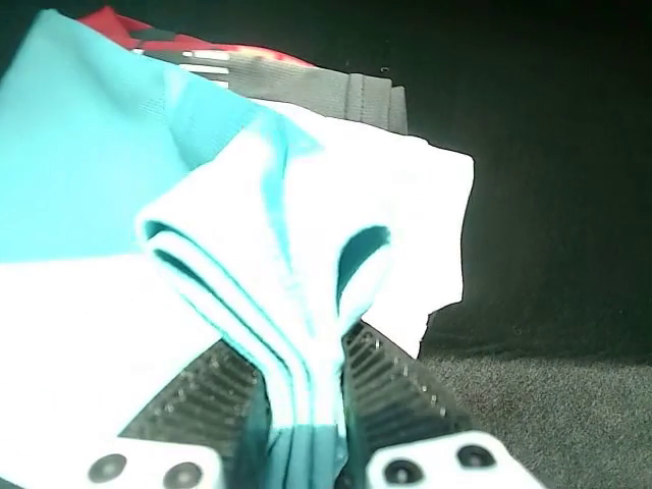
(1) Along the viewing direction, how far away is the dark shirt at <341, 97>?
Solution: Approximately 8.0in.
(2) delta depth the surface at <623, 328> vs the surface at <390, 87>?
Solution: Approximately 4.0in.
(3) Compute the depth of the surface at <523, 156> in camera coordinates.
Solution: Close to 11.3in.
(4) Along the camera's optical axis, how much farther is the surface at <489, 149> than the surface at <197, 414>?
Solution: By about 7.7in.
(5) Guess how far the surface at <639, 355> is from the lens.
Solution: It's 12.4in away.
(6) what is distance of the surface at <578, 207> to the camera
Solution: That's 11.8in.
